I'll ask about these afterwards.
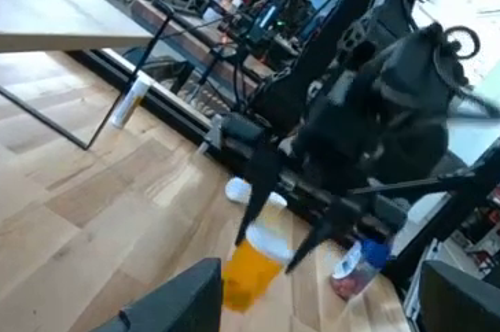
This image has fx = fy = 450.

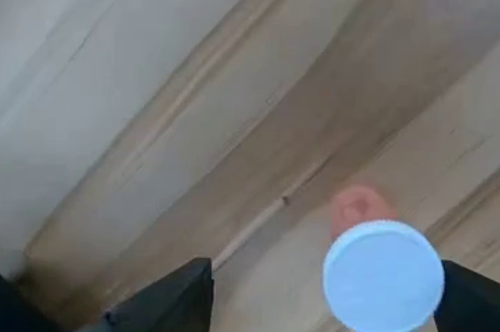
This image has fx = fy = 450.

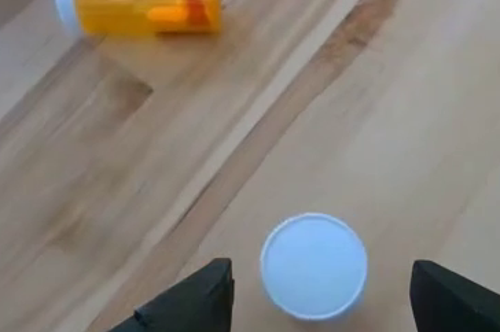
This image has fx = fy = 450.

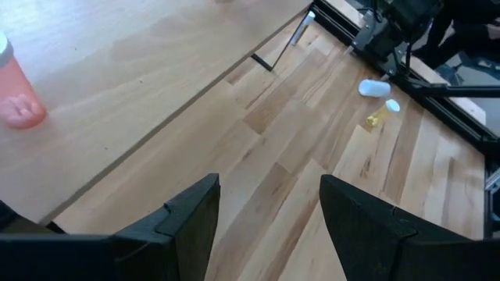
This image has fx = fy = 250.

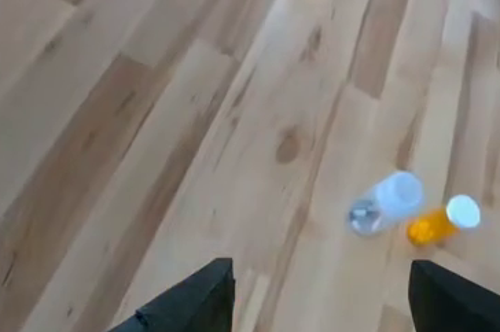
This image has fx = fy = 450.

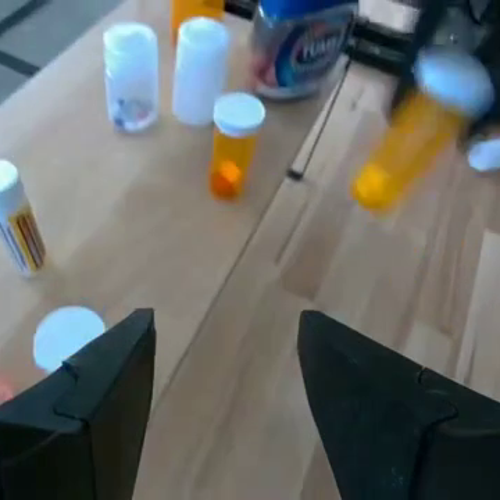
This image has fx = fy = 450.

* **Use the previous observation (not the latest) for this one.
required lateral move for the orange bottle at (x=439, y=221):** Right
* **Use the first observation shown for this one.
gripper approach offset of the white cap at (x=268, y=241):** 24.5 centimetres
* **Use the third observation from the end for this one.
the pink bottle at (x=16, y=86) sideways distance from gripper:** Left by 13.7 centimetres
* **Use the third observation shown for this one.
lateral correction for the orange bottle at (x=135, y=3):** Left
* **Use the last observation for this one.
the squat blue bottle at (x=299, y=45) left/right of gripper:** Right
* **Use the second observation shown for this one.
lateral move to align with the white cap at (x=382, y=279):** Right by 0.9 centimetres
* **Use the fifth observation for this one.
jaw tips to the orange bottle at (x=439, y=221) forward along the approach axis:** 23.4 centimetres
